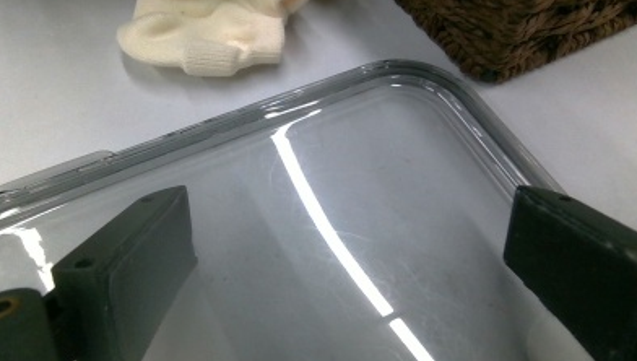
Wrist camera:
How far away from the viewer does the sock at pixel [207, 26] sit, in metres? Just the number. -> 0.140
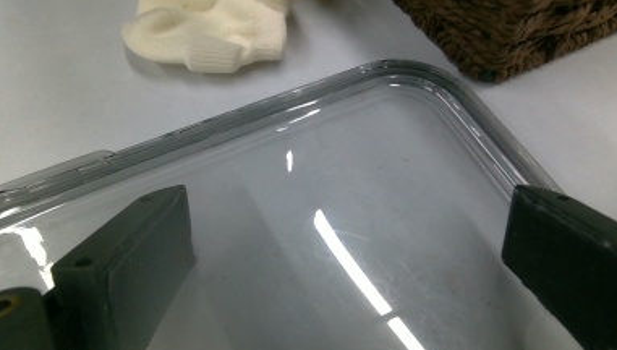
How far away from the viewer does the bench at pixel [46, 99] sit, in metres? Just the number. -> 0.140
